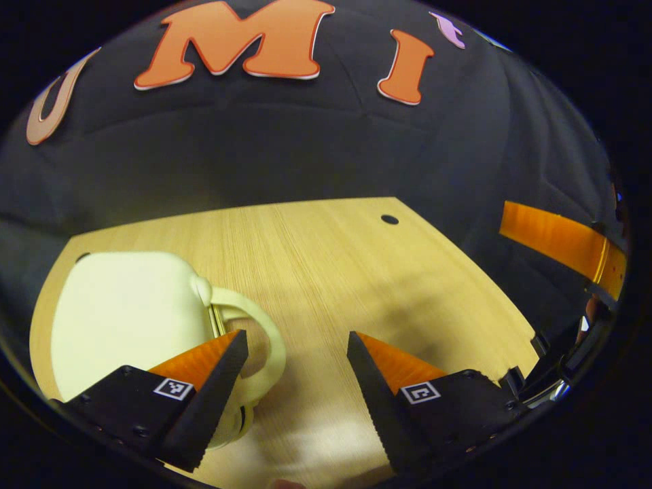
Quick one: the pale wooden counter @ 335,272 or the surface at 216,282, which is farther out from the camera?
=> The pale wooden counter @ 335,272 sits farther back.
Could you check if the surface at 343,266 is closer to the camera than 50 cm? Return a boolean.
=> true
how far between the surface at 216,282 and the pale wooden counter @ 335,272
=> That's roughly 18 cm.
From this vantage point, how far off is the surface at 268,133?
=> Its depth is about 36 cm.
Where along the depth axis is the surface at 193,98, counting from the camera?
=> About 23 cm from the camera.
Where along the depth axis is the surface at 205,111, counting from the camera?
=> Depth: 26 cm.
